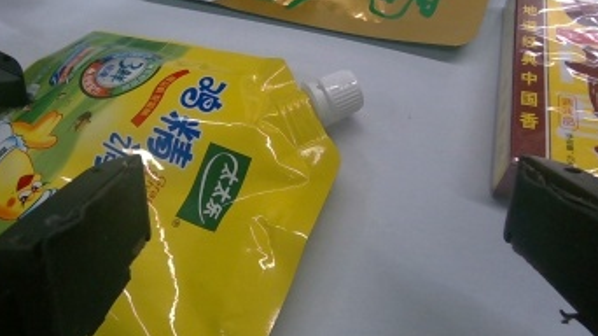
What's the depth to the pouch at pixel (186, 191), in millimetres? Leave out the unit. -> 152
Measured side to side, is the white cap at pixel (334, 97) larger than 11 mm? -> Yes
